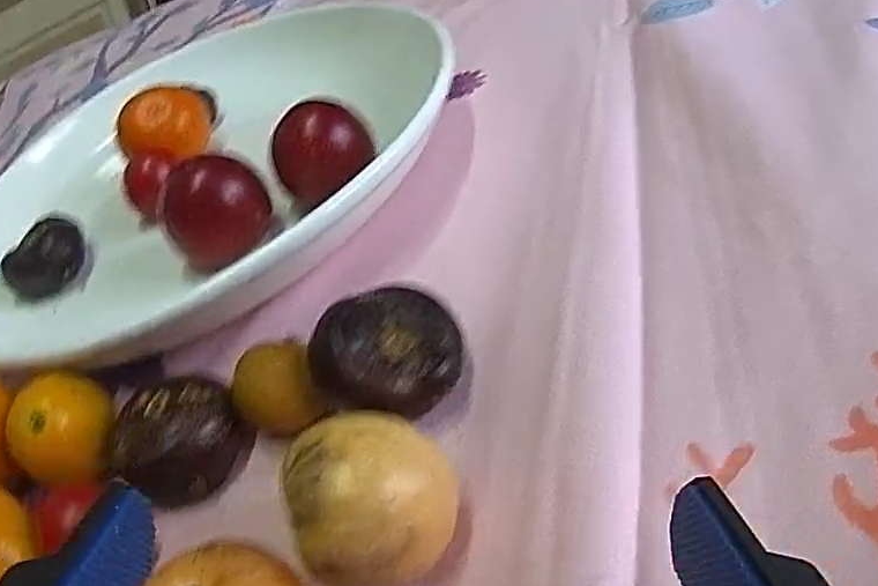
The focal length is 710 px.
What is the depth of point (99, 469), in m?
0.192
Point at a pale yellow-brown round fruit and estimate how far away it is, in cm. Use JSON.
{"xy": [369, 499], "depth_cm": 13.4}
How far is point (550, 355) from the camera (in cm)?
18.3
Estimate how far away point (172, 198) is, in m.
0.235
